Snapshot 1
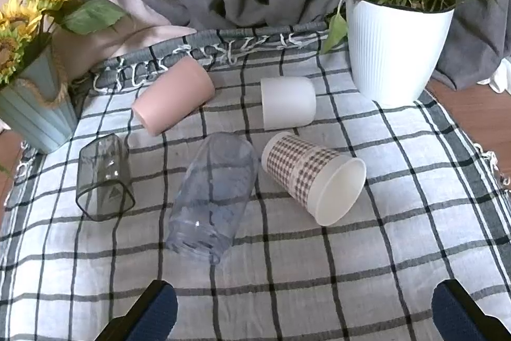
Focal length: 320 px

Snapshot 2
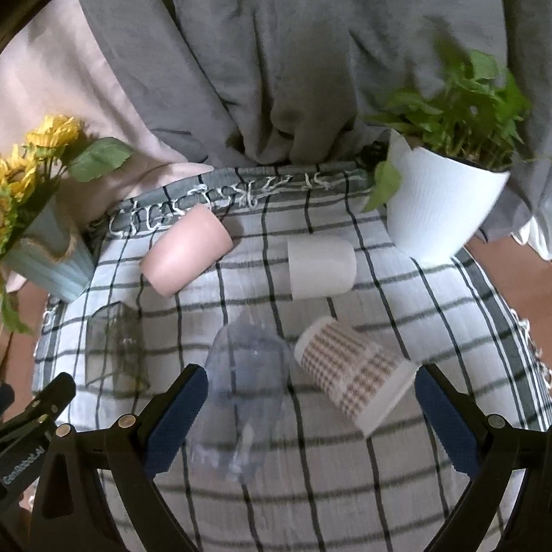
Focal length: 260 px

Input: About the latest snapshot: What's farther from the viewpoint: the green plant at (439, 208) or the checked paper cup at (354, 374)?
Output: The green plant is deeper.
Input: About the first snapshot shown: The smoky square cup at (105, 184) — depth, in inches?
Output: Roughly 14.7 in.
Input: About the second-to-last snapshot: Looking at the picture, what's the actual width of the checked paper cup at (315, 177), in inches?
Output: 2.4 in or so.
